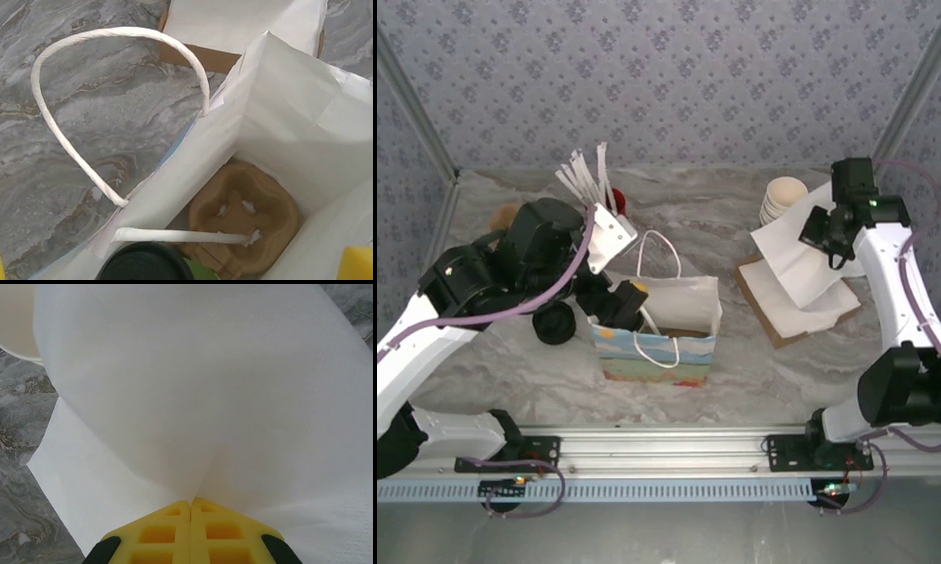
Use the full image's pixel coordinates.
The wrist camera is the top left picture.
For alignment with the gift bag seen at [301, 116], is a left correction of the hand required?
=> No.
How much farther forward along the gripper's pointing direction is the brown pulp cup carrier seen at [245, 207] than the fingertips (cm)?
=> 29 centimeters.
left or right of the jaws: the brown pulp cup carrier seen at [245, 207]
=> Right.
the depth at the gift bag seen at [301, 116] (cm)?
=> 27 centimeters.
